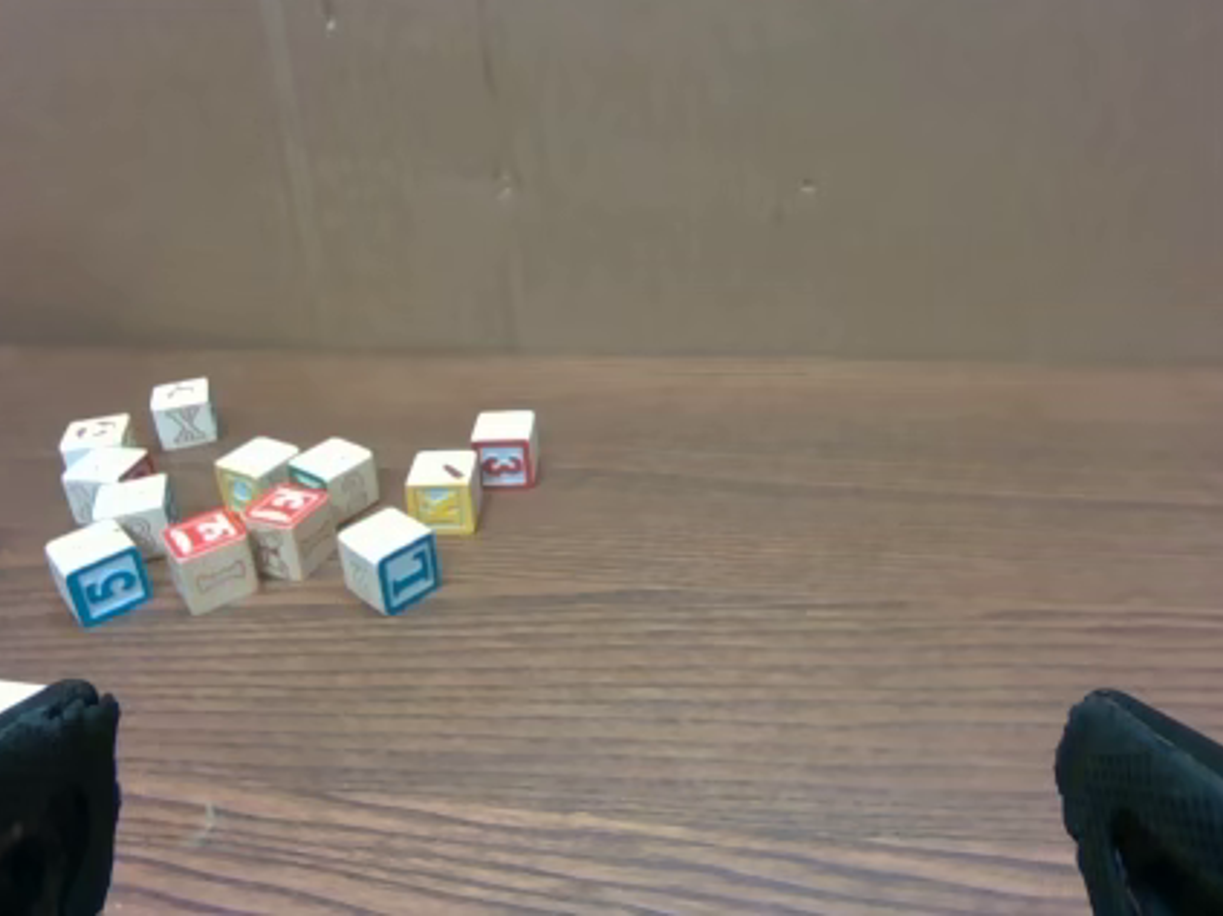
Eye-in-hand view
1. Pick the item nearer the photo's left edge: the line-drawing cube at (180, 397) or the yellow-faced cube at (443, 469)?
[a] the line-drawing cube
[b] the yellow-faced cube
a
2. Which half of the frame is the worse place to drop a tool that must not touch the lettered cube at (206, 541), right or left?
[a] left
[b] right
a
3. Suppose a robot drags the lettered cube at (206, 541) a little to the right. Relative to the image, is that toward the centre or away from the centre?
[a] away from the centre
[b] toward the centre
b
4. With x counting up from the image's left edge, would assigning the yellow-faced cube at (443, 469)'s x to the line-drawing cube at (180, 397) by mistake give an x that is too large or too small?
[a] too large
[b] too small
a
